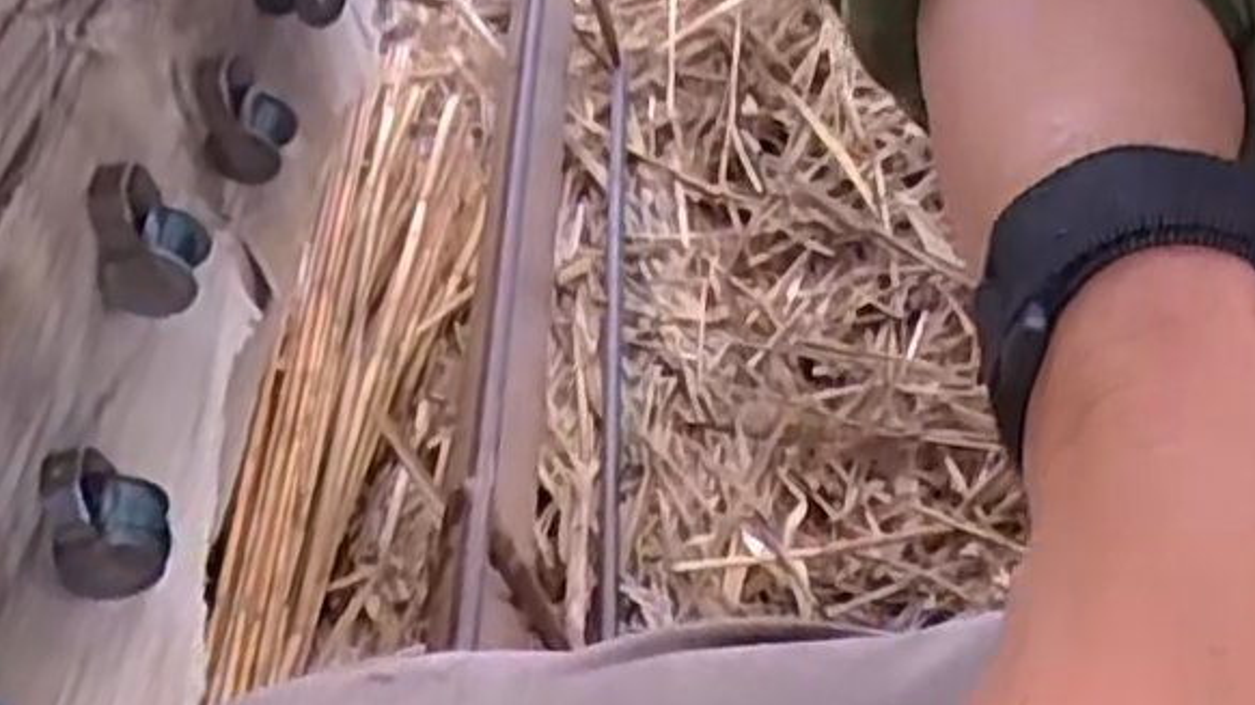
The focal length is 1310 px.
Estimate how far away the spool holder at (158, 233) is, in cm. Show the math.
Endpoints: (141, 165), (141, 317)
True span: about 8.0 cm
Span in pixels = 317 - 165 = 152 px
Distance from the camera = focal length * true span / span in pixels = 1310 * 8.0 / 152 = 68.9 cm
